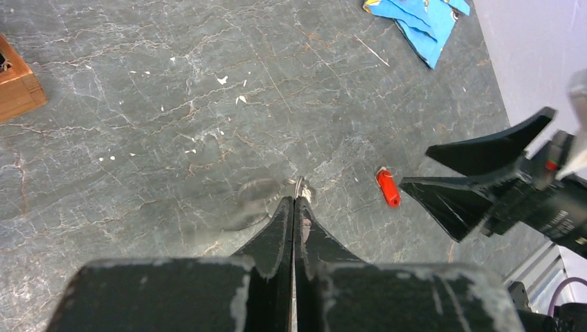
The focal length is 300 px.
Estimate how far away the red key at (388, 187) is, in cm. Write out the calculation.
Physical size ≈ 5.4 cm
Edges: (380, 167), (397, 207)
Size in pixels = √((397 - 380)² + (207 - 167)²) = 43 px
Depth = focal length × physical size / size in pixels = 300 × 5.4 / 43 = 37.7 cm
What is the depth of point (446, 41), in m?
0.53
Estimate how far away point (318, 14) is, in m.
0.37
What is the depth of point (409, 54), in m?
0.46
